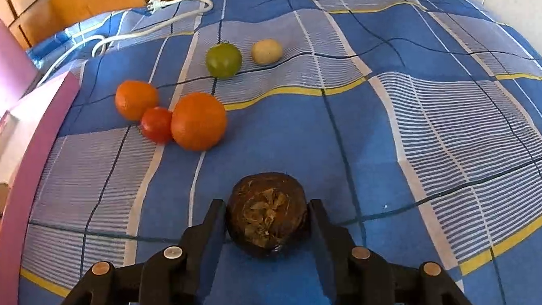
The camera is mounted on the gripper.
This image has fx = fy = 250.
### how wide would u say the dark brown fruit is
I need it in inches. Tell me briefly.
The true width of the dark brown fruit is 1.4in.

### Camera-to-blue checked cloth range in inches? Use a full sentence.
The camera is separated from the blue checked cloth by 5.6in.

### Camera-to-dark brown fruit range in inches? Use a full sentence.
The dark brown fruit appears at a camera distance of 4.1in.

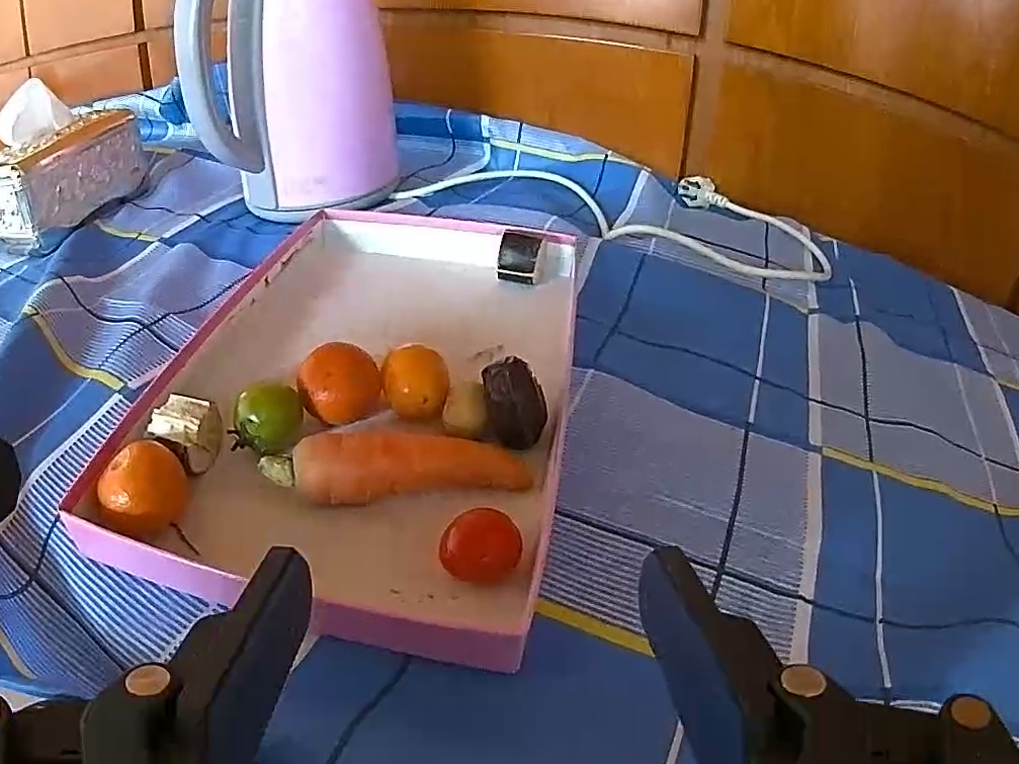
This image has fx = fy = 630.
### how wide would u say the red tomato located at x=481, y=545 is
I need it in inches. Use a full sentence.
The true width of the red tomato located at x=481, y=545 is 1.2in.

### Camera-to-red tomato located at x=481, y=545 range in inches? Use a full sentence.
The camera is separated from the red tomato located at x=481, y=545 by 8.7in.

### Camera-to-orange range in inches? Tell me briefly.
The orange appears at a camera distance of 8.6in.

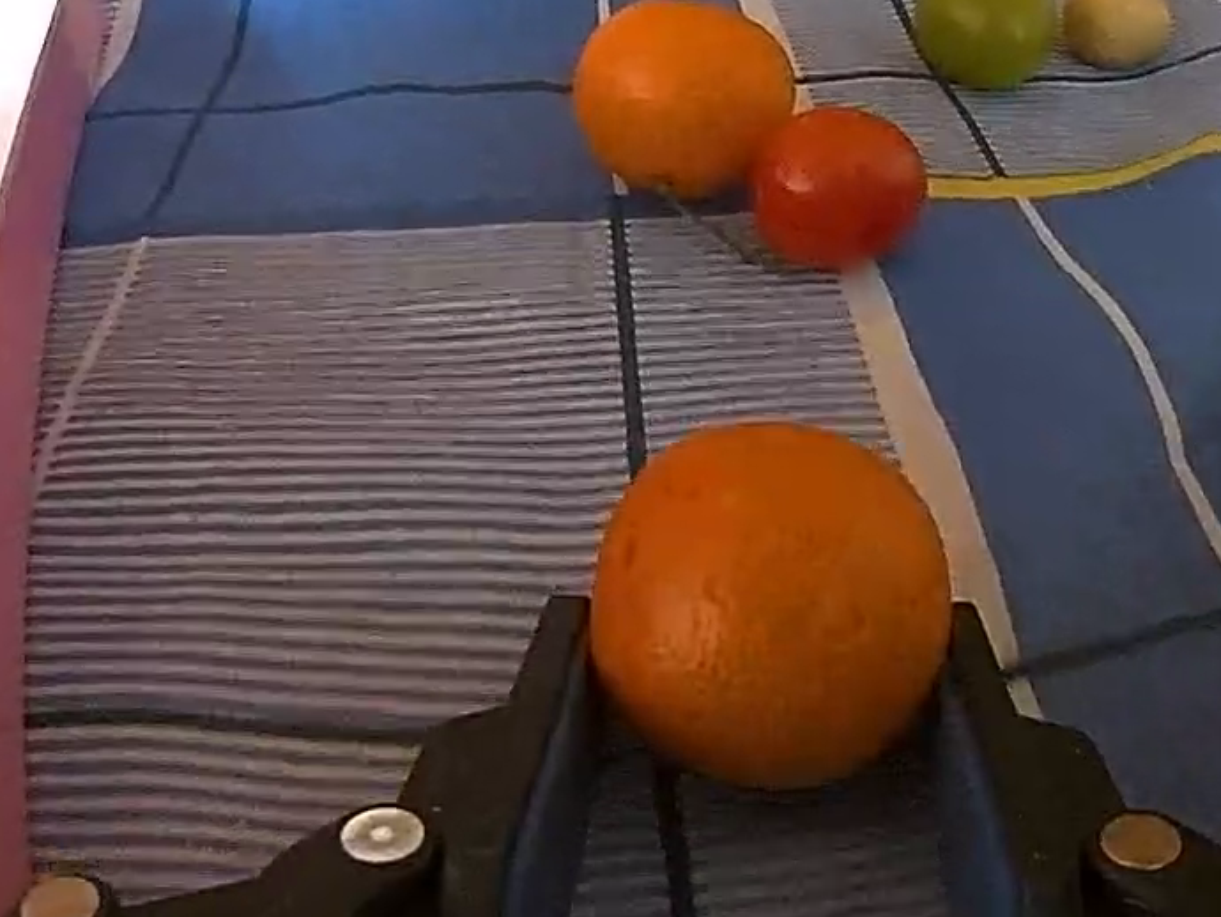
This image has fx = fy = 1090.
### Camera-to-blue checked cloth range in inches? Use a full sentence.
The camera is separated from the blue checked cloth by 6.4in.

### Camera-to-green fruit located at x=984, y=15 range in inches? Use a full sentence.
The green fruit located at x=984, y=15 appears at a camera distance of 9.2in.

